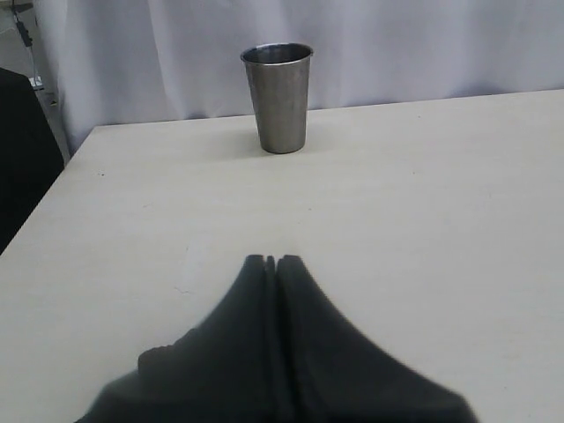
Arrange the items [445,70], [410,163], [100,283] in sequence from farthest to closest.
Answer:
[445,70] → [410,163] → [100,283]

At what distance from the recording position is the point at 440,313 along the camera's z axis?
0.334m

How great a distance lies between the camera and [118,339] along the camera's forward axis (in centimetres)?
33.8

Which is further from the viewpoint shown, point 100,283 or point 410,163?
point 410,163

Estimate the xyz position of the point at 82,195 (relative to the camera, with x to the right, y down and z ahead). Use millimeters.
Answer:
(-239, 4, 527)

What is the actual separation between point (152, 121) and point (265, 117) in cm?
23.9

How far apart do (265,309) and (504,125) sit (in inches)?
23.70

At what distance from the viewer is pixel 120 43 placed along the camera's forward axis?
62.8 centimetres

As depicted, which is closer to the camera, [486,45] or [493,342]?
[493,342]

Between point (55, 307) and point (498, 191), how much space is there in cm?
44.3

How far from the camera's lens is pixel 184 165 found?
22.50 inches

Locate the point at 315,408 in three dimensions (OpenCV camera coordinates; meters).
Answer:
(0.004, 0.025, 0.051)

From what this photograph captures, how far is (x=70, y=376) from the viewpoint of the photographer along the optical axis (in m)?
0.314

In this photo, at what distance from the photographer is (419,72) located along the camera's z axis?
668mm

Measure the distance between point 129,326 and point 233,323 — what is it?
303 millimetres

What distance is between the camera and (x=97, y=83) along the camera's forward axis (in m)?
0.663

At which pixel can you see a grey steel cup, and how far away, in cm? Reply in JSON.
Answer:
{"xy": [278, 97], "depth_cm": 52.7}

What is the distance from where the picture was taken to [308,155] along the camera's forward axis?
56.8cm
